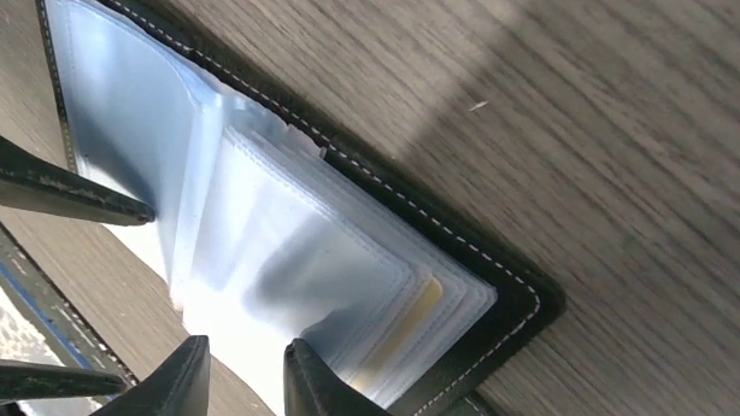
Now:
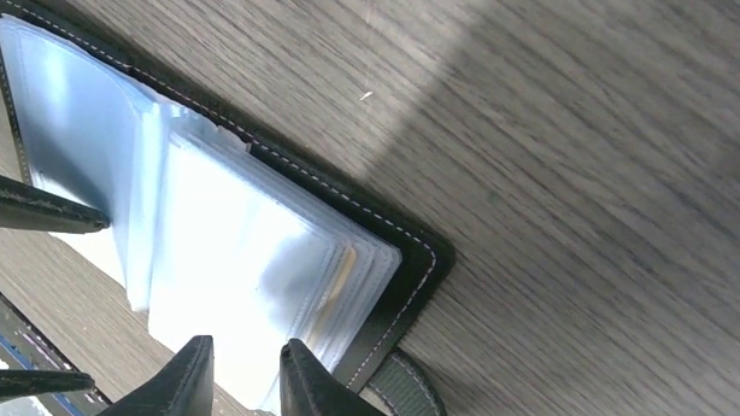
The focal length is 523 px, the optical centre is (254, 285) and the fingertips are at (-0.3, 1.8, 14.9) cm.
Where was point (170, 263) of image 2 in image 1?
[214, 265]
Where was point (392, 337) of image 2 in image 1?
[469, 379]
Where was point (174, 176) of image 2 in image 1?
[227, 176]
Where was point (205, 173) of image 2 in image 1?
[263, 176]
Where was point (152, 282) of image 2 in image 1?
[193, 281]
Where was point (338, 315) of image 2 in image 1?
[409, 350]
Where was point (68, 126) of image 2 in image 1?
[117, 109]
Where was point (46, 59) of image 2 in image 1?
[96, 35]
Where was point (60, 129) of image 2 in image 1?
[109, 112]
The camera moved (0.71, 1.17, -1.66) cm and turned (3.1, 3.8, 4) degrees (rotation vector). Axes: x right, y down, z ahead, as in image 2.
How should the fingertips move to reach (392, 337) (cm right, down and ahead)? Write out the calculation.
Match in image 1: (469, 379)
Lens distortion: small
With the camera's turn undone = (469, 379) rotated by (-3.1, -3.8, -4) degrees = (438, 392)
Disparity in y = 392 - 337 = 55 px
Pixels from centre = 392 - 285 = 107 px
Depth = (focal length * move down - pixels from centre * move ahead) / disparity = (523 * 1.17 - 107 * (-1.66)) / 55 = (611.91 - (-177.62)) / 55 = 789.53 / 55 = 14.4 cm
Right of the camera = (x - centre x) * depth / focal length = (392 - 254) * 14.4 / 523 = 3.8 cm
Down from the camera = (y - centre y) * depth / focal length = (337 - 285) * 14.4 / 523 = 1.4 cm
Offset = (right, down, depth) - fingertips = (3.8, 1.4, 14.4) - (-0.3, 1.8, 14.9) = (4.1, -0.4, -0.5) cm
Between the fingers? maybe
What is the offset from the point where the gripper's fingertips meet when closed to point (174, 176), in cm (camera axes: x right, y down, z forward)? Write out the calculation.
Match in image 1: (227, 176)
Lens distortion: small
With the camera's turn undone = (227, 176) rotated by (-3.1, -3.8, -4) degrees = (186, 208)
Disparity in y = 208 - 176 = 32 px
Pixels from centre = 208 - 285 = -77 px
Depth = (focal length * move down - pixels from centre * move ahead) / disparity = (523 * 1.17 - (-77) * (-1.66)) / 32 = (611.91 - 127.82) / 32 = 484.09 / 32 = 15.1 cm
Right of the camera = (x - centre x) * depth / focal length = (174 - 254) * 15.1 / 523 = -2.3 cm
Down from the camera = (y - centre y) * depth / focal length = (176 - 285) * 15.1 / 523 = -3.1 cm
Offset = (right, down, depth) - fingertips = (-2.3, -3.1, 15.1) - (-0.3, 1.8, 14.9) = (-2.0, -4.9, 0.2) cm
Between the fingers? no
